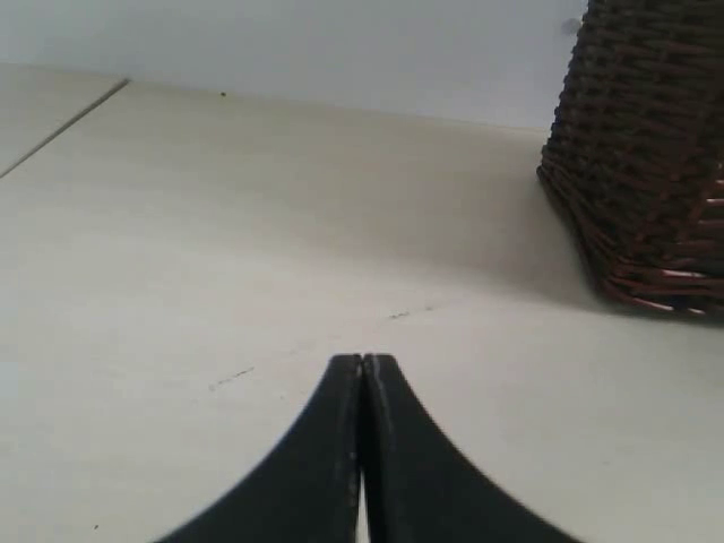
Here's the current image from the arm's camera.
Is the camera more than 100 millimetres away from the spot at pixel (277, 465)? Yes or no? -> no
Is the camera more than 200 millimetres away from the spot at pixel (662, 199)? Yes or no? -> yes
Is the camera more than 200 millimetres away from the spot at pixel (267, 143)? Yes or no? -> yes
